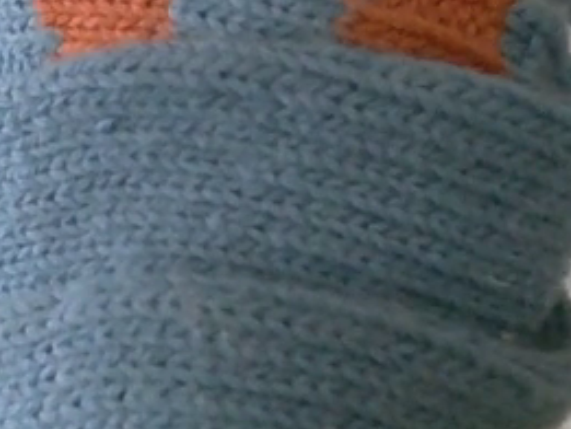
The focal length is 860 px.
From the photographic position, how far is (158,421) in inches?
1.99

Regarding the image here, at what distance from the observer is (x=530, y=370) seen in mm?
58

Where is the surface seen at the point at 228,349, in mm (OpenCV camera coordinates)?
(-4, 8, 51)

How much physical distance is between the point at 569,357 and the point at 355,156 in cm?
2.0

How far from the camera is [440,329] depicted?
0.180 ft

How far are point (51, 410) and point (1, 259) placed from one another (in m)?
0.011

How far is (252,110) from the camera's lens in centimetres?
5.4

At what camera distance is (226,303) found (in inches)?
2.05

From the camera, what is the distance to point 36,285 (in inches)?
2.18

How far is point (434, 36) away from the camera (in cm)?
5.8

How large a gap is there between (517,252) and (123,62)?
28 mm

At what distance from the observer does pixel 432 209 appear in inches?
2.17

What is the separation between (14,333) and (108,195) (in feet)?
0.036

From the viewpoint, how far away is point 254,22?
57 mm

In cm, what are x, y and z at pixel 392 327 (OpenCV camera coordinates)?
(0.6, 0.7, 5.3)

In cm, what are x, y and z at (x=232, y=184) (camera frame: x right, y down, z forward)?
(-0.3, -0.2, 5.4)

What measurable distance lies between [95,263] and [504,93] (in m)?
0.028
